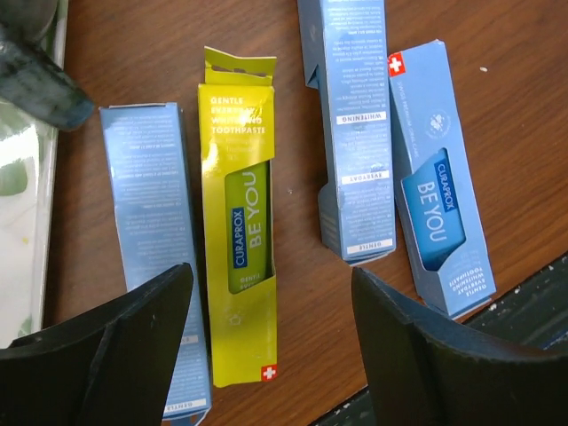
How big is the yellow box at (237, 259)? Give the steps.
Physical size ≈ 17.2 cm
Edge pixels: (237, 57), (238, 383)
Size in the image = √((238 − 237)² + (383 − 57)²) = 326 px
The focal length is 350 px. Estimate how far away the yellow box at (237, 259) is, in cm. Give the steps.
Distance from the camera = focal length × physical size ÷ size in the image = 350 × 17.2 ÷ 326 = 18.5 cm
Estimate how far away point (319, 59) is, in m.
0.17
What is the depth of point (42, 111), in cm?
11.1
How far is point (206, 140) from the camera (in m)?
0.16
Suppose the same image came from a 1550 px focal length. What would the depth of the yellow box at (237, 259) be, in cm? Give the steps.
Distance from the camera = focal length × physical size ÷ size in the image = 1550 × 17.2 ÷ 326 = 81.8 cm
